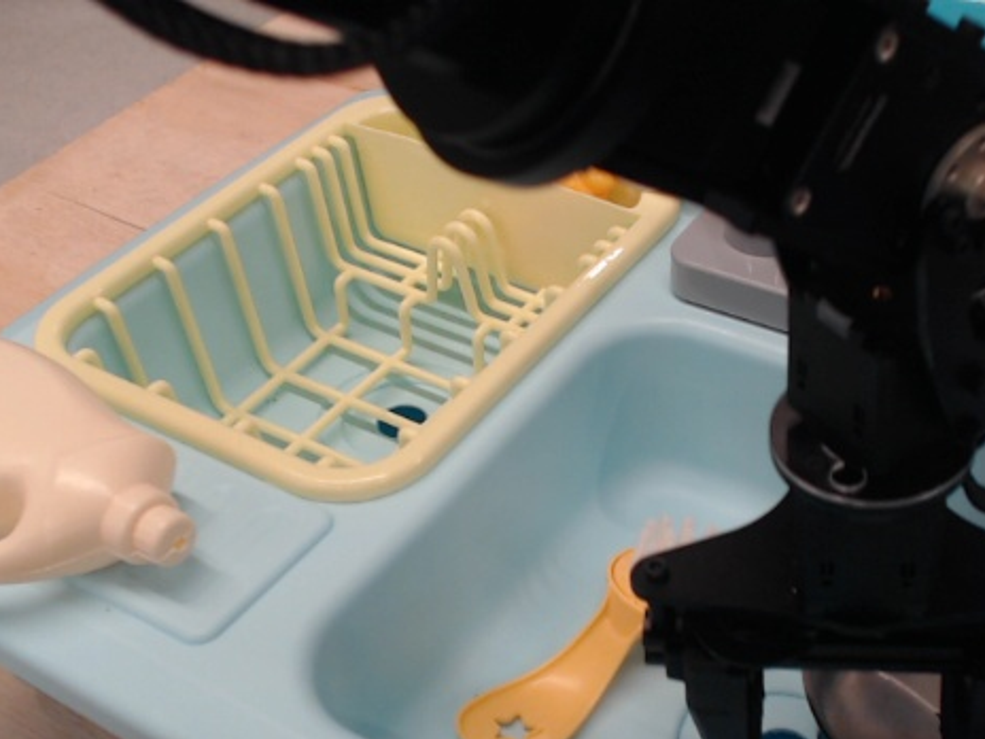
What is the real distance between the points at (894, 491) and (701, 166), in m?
0.089
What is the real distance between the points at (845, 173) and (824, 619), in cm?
12.2
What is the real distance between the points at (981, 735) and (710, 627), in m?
0.067
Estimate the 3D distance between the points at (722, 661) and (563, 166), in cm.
16.2
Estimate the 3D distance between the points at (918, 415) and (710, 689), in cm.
9.2
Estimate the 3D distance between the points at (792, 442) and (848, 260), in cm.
6.4
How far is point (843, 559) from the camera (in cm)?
26.2
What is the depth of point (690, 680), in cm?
29.4
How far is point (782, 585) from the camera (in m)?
0.282
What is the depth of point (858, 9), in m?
0.169
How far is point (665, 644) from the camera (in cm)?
29.9
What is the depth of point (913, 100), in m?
0.175
